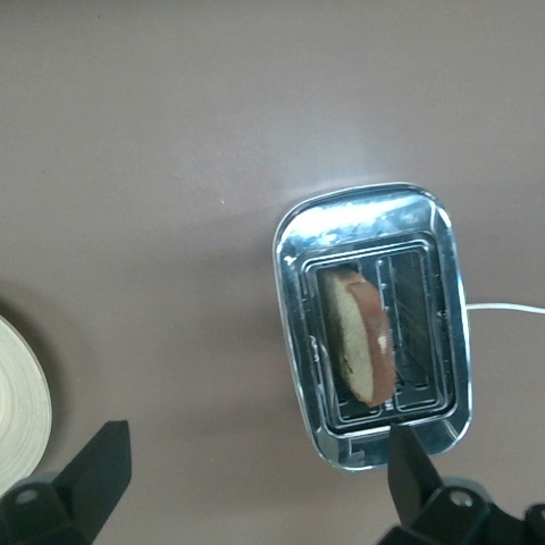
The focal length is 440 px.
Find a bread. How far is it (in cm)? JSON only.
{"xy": [360, 332], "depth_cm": 33.3}
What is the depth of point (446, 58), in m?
0.513
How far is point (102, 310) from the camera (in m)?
0.550
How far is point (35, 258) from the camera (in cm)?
53.7
